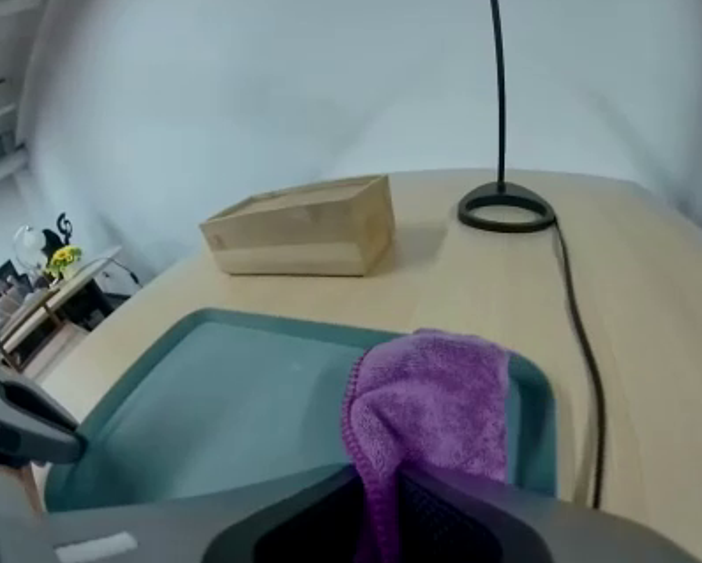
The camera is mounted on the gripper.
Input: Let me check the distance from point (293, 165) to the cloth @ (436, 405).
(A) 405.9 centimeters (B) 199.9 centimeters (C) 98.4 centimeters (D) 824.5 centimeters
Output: (C) 98.4 centimeters
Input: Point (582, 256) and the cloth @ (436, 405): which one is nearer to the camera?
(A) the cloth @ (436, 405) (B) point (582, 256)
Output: (A) the cloth @ (436, 405)
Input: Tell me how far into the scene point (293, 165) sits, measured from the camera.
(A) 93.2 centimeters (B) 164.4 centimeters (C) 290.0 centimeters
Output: (A) 93.2 centimeters
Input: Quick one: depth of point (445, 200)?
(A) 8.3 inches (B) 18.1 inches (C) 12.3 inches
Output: (B) 18.1 inches
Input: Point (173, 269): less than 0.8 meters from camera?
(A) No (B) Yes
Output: (B) Yes
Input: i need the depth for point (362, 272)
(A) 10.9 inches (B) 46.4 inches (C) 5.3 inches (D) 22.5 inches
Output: (A) 10.9 inches
